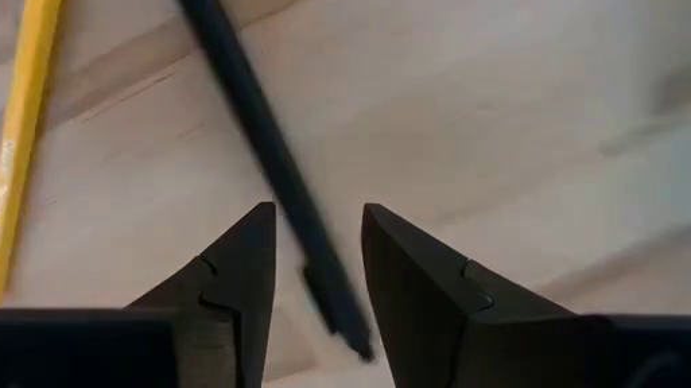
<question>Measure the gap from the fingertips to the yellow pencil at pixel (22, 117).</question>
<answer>roughly 0.082 meters</answer>
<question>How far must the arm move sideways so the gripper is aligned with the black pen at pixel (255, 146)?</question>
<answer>Around 0.018 meters left.</answer>
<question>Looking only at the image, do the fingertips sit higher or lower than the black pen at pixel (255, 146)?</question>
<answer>In the image, the fingertips appear lower than the black pen at pixel (255, 146).</answer>
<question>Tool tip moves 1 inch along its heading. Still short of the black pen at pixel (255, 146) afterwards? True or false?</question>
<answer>false</answer>
